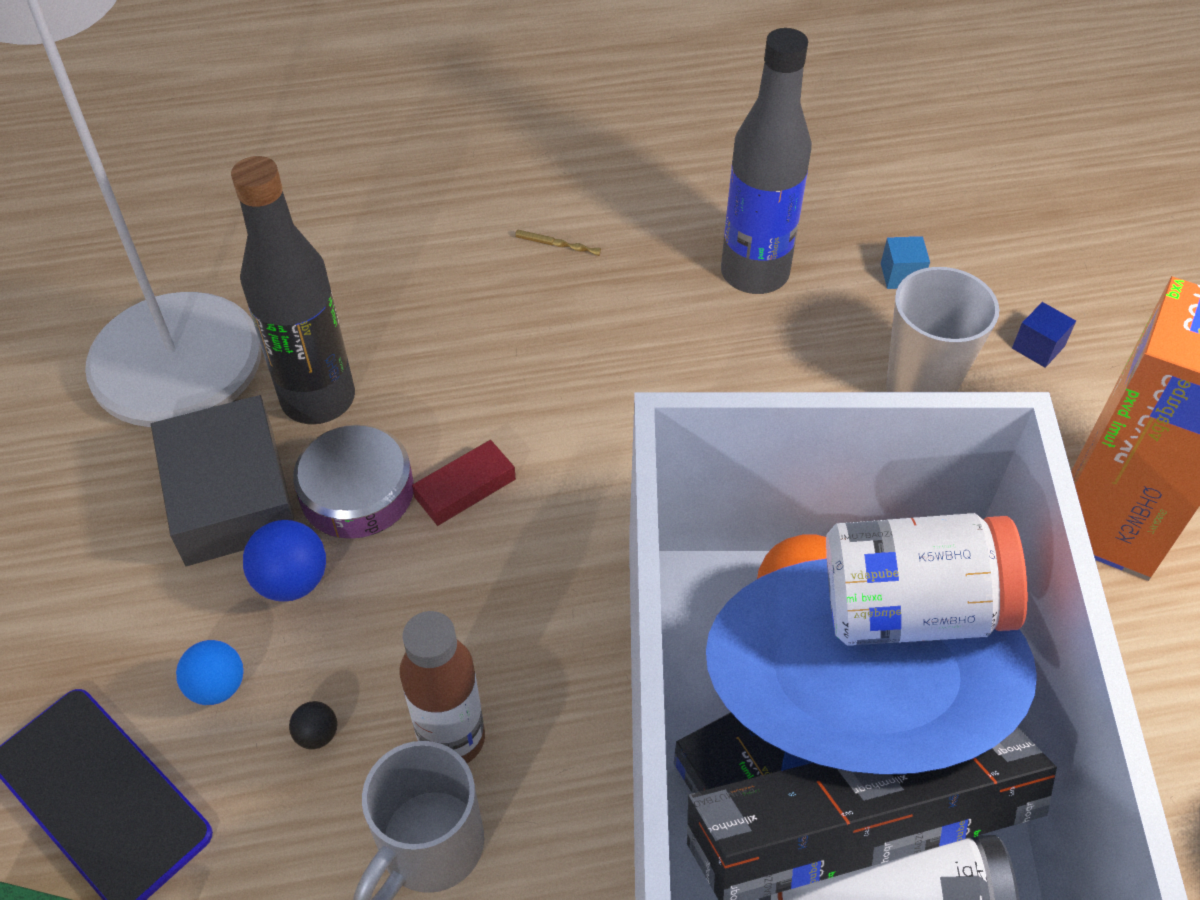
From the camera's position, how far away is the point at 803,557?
0.829 metres

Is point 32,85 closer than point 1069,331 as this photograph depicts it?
No

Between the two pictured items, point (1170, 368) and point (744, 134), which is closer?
point (1170, 368)

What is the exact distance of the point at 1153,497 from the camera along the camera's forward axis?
845mm

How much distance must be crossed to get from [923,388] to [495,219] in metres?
0.410

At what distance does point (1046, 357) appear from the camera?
1.021 meters

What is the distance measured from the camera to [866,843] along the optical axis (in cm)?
65.9

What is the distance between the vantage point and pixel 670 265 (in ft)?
3.602

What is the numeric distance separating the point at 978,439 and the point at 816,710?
0.709 feet

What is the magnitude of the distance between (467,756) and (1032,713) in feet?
1.175

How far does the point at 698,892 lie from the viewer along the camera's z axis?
77.4 centimetres

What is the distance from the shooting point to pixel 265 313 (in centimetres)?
89.4

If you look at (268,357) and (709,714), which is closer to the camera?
(709,714)

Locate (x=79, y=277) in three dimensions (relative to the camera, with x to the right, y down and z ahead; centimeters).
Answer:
(-44.7, -14.8, 108.9)

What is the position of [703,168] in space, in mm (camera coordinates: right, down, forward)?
(96, -261, 1173)

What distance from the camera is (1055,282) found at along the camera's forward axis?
3.563 feet

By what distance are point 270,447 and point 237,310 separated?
0.561ft
